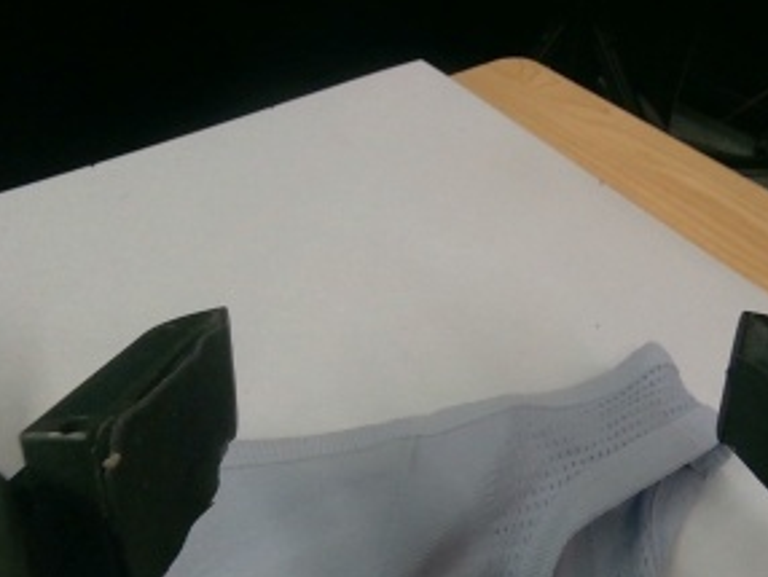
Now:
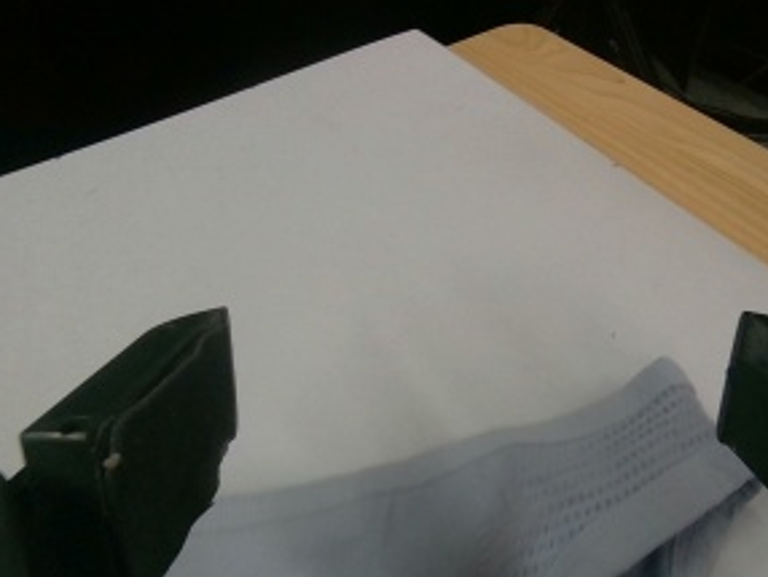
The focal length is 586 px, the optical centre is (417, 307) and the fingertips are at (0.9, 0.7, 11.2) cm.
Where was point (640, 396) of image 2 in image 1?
[630, 373]
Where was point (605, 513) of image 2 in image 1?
[597, 463]
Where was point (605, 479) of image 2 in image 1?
[598, 436]
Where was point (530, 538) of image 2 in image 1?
[532, 479]
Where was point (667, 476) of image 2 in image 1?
[651, 435]
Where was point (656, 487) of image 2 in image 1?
[641, 443]
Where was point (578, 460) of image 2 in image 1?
[575, 421]
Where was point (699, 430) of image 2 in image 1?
[680, 402]
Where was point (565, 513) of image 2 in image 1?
[563, 462]
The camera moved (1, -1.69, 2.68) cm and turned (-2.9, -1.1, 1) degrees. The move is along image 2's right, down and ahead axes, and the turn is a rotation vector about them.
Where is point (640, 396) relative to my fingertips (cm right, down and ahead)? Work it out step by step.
Same point in image 1: (630, 373)
Lens distortion: small
With the camera's turn undone = (630, 373) rotated by (2.9, 1.1, -1) degrees = (643, 340)
Disparity in y = 340 − 396 = -56 px
Pixels from centre = 340 − 307 = 33 px
Depth = (focal length × move down − pixels from centre × move ahead) / disparity = (586 × (-1.69) − 33 × 2.68) / (-56) = (-990.34 − 88.44) / (-56) = -1078.78 / (-56) = 19.3 cm
Right of the camera = (x − centre x) × depth / focal length = (640 − 417) × 19.3 / 586 = 7.3 cm
Down from the camera = (y − centre y) × depth / focal length = (396 − 307) × 19.3 / 586 = 2.9 cm
Offset = (right, down, depth) − fingertips = (7.3, 2.9, 19.3) − (0.9, 0.7, 11.2) = (6.4, 2.2, 8.1) cm
Would closing now pinch that exact spot? no
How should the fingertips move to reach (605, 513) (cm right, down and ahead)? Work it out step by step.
Same point in image 1: (597, 463)
Lens distortion: small
With the camera's turn undone = (597, 463) rotated by (2.9, 1.1, -1) degrees = (610, 429)
Disparity in y = 429 − 513 = -84 px
Pixels from centre = 429 − 307 = 122 px
Depth = (focal length × move down − pixels from centre × move ahead) / disparity = (586 × (-1.69) − 122 × 2.68) / (-84) = (-990.34 − 326.96) / (-84) = -1317.3 / (-84) = 15.7 cm
Right of the camera = (x − centre x) × depth / focal length = (605 − 417) × 15.7 / 586 = 5.0 cm
Down from the camera = (y − centre y) × depth / focal length = (513 − 307) × 15.7 / 586 = 5.5 cm
Offset = (right, down, depth) − fingertips = (5.0, 5.5, 15.7) − (0.9, 0.7, 11.2) = (4.1, 4.8, 4.5) cm
Would closing now pinch that exact spot? no
